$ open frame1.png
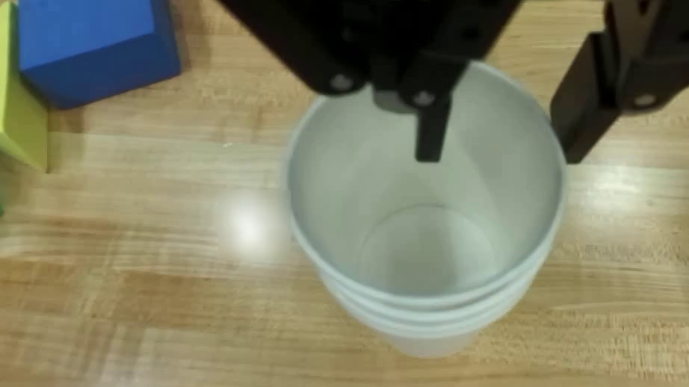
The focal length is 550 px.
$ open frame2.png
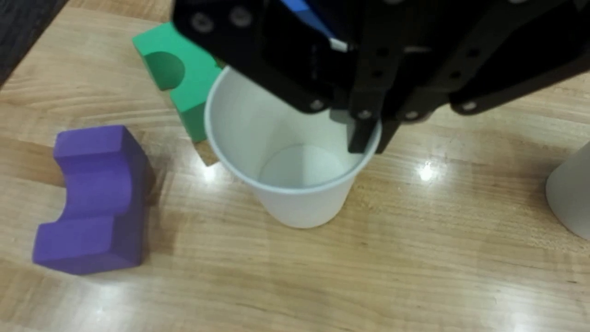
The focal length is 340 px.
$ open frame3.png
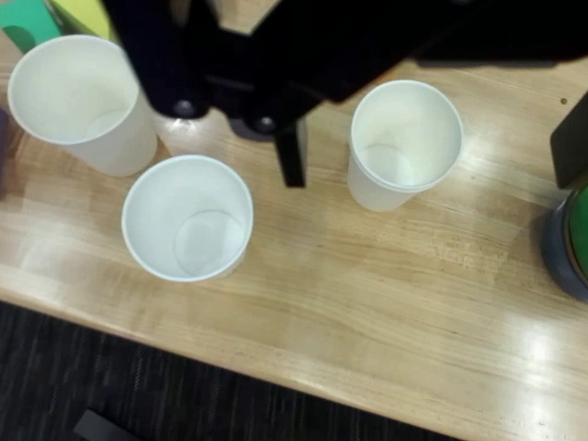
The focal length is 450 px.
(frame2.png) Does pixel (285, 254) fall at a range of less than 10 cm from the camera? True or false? False.
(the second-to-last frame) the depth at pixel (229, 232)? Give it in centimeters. 23.7 cm.
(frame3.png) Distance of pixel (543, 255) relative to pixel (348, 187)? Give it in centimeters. 18.3 cm.
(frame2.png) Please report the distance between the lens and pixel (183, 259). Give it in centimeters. 23.0 cm.
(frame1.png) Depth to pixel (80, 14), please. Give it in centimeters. 30.1 cm.
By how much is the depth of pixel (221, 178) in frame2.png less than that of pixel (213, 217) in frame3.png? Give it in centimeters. 12.9 cm.
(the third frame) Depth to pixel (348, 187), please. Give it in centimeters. 39.7 cm.
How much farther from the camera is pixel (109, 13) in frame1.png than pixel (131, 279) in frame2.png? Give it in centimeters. 7.4 cm.
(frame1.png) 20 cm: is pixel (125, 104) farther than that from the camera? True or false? True.
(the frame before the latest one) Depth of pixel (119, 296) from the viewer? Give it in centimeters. 22.0 cm.
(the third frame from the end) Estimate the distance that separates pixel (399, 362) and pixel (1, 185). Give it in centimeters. 22.6 cm.
